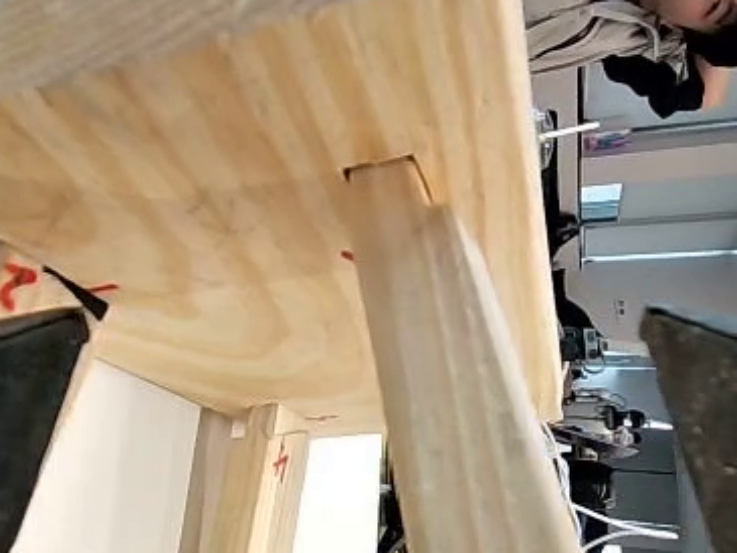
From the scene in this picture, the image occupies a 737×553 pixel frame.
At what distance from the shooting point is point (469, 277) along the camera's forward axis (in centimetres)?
8.2

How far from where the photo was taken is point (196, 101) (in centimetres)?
7.9

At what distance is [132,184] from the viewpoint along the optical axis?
0.098m

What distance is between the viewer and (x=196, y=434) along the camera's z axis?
22.7cm

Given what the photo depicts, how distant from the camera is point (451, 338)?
0.253 ft

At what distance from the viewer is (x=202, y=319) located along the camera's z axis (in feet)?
0.505

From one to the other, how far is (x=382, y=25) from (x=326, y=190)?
35mm

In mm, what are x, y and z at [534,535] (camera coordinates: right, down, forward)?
(17, 27, 63)

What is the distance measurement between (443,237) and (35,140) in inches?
2.33

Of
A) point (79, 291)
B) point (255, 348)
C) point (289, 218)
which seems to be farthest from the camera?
point (255, 348)

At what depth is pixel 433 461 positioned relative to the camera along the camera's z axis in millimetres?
69

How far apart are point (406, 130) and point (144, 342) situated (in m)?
0.111

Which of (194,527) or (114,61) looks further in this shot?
(194,527)

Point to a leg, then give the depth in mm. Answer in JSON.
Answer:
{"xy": [467, 430], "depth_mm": 70}

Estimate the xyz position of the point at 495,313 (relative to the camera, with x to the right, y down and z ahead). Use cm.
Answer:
(1.6, 0.5, 7.9)

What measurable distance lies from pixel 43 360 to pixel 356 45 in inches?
2.27

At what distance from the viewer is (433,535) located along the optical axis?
0.215ft

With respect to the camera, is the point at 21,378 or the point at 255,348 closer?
the point at 21,378
